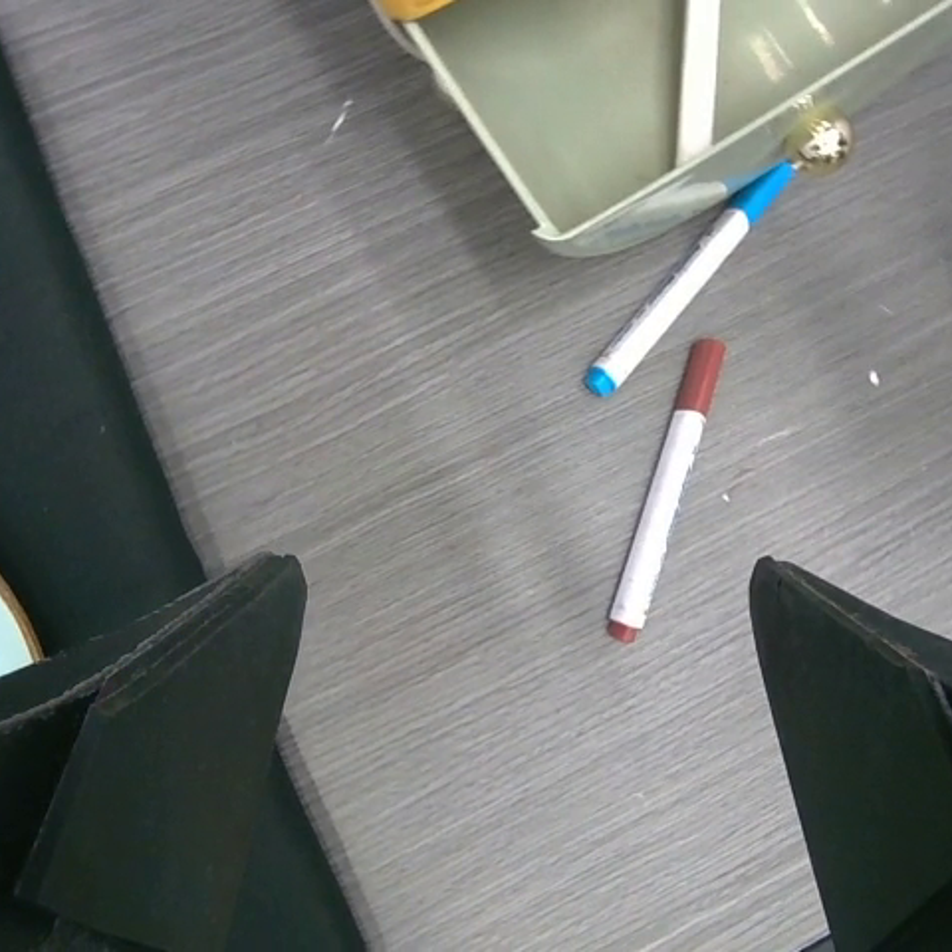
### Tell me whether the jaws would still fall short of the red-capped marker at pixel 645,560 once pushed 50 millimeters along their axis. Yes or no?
Yes.

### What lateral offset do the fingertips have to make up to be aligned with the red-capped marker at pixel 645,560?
43 millimeters to the right.

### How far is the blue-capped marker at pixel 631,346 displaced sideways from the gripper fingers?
39 millimeters to the right.

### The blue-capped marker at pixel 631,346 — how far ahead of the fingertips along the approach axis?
Around 152 millimeters.

